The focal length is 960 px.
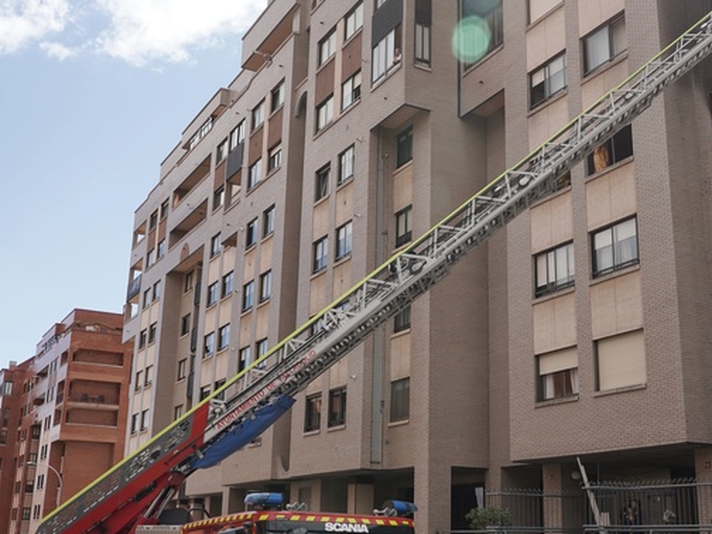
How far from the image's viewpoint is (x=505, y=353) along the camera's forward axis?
27888 mm

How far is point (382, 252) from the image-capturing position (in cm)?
3144

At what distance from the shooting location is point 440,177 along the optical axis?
2986 cm

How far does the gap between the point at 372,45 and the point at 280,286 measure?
33.7 ft

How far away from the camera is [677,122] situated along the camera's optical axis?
22.1 m

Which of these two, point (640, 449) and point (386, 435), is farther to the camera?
point (386, 435)

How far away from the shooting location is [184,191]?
58.1m

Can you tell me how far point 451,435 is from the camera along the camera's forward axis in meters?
27.6

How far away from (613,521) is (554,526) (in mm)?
1494

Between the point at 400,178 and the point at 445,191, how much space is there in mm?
2598

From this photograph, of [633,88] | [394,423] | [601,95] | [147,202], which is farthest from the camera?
[147,202]

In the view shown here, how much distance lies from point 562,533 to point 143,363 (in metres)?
38.2

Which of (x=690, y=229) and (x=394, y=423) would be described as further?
(x=394, y=423)

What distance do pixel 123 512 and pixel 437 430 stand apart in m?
10.7

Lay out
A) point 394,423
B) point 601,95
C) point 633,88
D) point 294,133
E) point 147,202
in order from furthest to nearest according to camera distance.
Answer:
point 147,202
point 294,133
point 394,423
point 601,95
point 633,88

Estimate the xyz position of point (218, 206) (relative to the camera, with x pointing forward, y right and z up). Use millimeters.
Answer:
(49428, -6925, 3047)

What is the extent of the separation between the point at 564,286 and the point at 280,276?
15.9 metres

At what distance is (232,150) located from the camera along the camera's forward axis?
157ft

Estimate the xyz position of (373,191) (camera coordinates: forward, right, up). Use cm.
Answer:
(3212, 61, 252)

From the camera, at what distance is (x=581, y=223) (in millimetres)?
24233

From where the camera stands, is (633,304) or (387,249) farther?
(387,249)

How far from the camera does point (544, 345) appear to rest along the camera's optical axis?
24808 mm

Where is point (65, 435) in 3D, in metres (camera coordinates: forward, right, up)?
(81.42, -23.81, -13.90)
